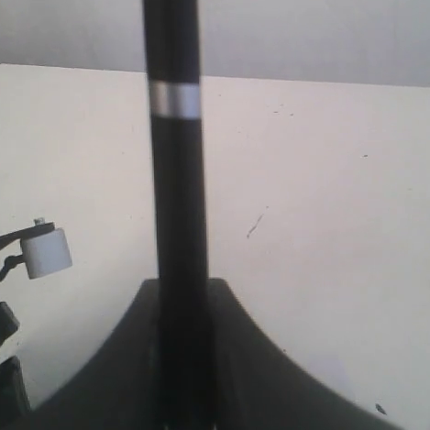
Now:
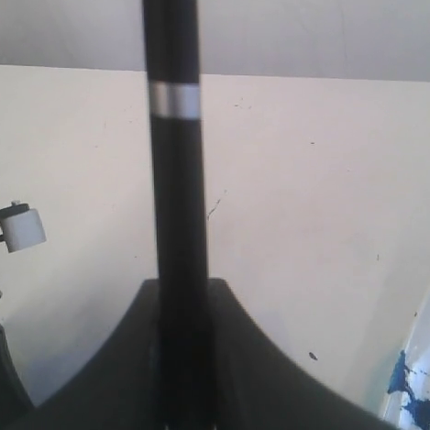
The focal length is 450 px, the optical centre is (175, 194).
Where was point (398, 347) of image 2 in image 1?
out of view
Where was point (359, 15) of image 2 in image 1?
[413, 17]
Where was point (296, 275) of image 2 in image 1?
[354, 310]
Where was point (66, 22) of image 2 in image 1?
[93, 22]
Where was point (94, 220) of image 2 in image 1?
[121, 234]
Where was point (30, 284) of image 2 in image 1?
[50, 304]
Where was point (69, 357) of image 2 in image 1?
hidden
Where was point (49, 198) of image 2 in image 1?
[73, 208]
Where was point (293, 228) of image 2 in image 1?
[347, 254]
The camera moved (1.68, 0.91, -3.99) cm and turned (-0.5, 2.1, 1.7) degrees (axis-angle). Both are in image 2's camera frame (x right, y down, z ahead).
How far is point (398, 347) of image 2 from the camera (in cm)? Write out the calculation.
Same point in image 1: out of view, so can't triangulate
Depth by eye ≈ 28.5 cm
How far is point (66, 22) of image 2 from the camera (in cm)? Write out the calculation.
Same point in image 1: (93, 22)
Lens distortion: small
With the camera's turn undone = (93, 22) rotated by (0.5, -2.1, -1.7) degrees = (70, 19)
Parallax in x = 70 − 66 = 4 px, too small to triangulate
Depth by eye ≈ 91.1 cm
